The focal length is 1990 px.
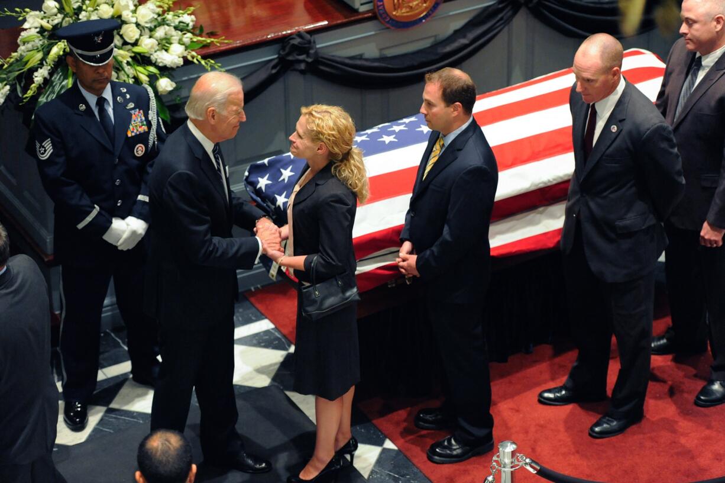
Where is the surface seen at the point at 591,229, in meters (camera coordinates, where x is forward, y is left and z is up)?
(7.96, -0.92, 0.05)

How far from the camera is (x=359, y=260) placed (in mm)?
8328

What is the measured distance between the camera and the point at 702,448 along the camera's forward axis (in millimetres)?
8227

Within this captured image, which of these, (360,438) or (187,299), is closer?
(187,299)

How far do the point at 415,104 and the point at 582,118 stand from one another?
393cm

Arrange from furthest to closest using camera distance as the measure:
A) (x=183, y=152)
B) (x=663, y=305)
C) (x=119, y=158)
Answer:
1. (x=663, y=305)
2. (x=119, y=158)
3. (x=183, y=152)

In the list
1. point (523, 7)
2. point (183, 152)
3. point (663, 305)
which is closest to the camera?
point (183, 152)

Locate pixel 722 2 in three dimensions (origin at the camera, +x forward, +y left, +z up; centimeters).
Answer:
(810, -147, 98)

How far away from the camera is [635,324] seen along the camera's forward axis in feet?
26.6

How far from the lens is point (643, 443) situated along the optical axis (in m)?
8.33

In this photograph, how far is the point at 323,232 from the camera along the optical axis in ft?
23.0

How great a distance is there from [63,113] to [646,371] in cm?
265

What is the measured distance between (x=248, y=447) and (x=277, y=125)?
315 centimetres

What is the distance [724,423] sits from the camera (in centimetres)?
852

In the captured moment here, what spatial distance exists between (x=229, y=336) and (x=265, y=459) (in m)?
0.74

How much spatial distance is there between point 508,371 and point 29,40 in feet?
8.90

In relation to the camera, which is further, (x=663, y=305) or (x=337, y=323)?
(x=663, y=305)

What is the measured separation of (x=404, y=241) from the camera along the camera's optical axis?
799 cm

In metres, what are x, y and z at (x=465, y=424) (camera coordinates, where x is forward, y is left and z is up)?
(8.13, -0.42, -0.75)

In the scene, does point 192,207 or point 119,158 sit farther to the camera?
point 119,158

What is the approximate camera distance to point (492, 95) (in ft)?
33.3

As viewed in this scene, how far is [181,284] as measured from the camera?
707 cm

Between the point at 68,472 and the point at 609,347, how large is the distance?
95.4 inches
